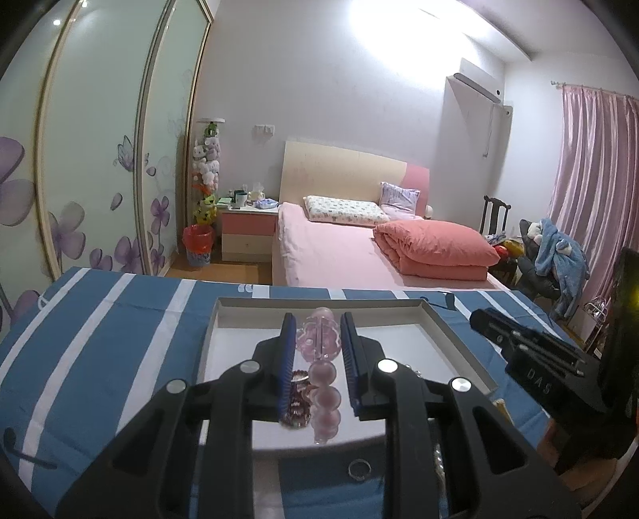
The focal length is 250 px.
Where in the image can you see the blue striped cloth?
(100, 339)

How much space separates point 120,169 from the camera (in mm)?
897

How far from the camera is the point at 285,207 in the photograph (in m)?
2.020

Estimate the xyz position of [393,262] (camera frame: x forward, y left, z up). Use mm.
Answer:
(1362, -422, -9)

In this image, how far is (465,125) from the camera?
213.6cm

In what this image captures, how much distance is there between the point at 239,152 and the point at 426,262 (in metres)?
1.730

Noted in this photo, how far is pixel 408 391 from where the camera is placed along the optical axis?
0.062 meters

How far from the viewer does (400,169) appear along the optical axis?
2171mm

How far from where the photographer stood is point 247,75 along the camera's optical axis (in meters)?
1.617

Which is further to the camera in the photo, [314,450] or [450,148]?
[450,148]

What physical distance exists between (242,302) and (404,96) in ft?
8.234

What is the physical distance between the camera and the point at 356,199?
2.211 m

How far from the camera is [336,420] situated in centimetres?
9.9

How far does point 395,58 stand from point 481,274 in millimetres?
2155

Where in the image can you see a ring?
(359,469)

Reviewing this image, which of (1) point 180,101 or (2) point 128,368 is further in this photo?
(1) point 180,101

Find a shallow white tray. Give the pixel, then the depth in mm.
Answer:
(431,319), 358 mm

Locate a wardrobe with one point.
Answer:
(100, 159)

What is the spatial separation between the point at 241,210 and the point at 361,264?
3.444 feet

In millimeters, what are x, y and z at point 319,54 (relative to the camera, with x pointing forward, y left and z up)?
(1635, 0, 1863)

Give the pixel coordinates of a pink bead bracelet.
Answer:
(324, 379)

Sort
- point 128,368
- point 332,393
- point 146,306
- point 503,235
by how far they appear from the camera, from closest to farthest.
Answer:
point 332,393 → point 128,368 → point 146,306 → point 503,235

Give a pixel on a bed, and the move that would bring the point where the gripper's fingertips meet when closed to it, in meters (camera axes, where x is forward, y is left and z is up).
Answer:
(339,255), offset (1.215, -0.112, 0.064)
